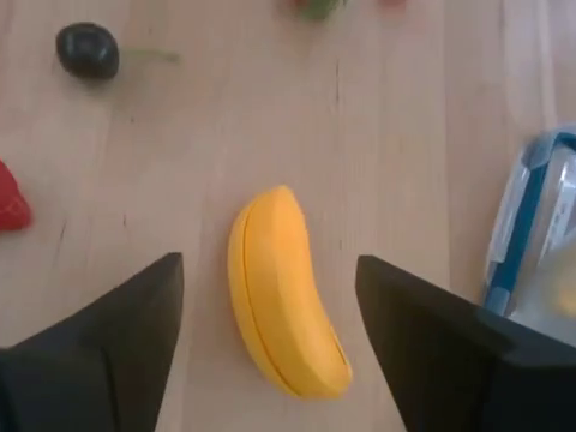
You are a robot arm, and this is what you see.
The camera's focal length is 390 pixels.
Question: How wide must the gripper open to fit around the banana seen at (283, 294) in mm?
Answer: Maybe 36mm.

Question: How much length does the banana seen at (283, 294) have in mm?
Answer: I'd put the banana seen at (283, 294) at 85mm.

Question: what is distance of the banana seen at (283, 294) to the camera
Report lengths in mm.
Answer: It's 153mm away.

